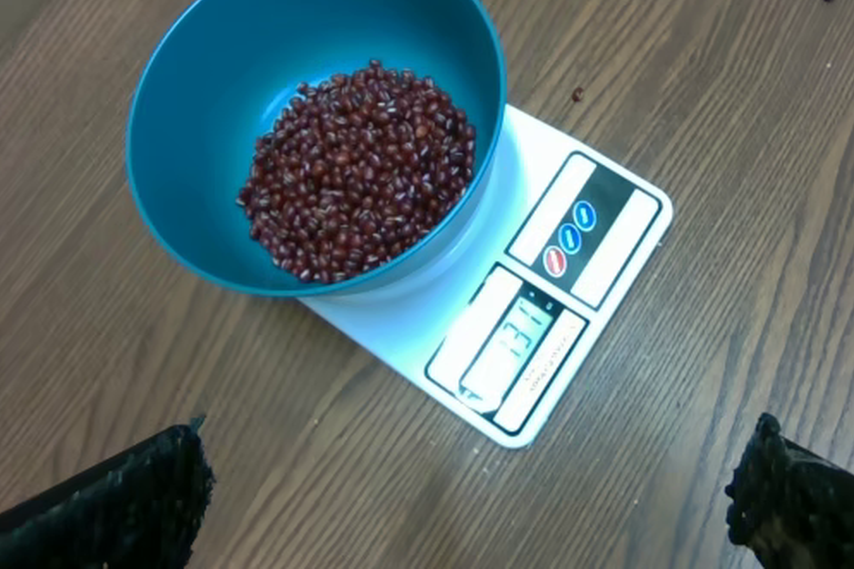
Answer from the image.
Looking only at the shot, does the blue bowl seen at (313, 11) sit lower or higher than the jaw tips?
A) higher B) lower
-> A) higher
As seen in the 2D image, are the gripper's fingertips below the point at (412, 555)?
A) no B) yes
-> A) no
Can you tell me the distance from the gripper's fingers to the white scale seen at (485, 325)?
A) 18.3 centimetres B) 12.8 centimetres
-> A) 18.3 centimetres
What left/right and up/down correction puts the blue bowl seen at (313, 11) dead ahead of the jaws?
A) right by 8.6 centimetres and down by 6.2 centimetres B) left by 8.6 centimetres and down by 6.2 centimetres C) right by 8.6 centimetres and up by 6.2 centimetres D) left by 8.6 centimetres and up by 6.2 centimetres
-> D) left by 8.6 centimetres and up by 6.2 centimetres
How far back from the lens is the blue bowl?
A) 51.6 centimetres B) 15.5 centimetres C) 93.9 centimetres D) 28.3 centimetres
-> D) 28.3 centimetres
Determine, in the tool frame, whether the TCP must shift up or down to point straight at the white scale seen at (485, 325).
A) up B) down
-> B) down
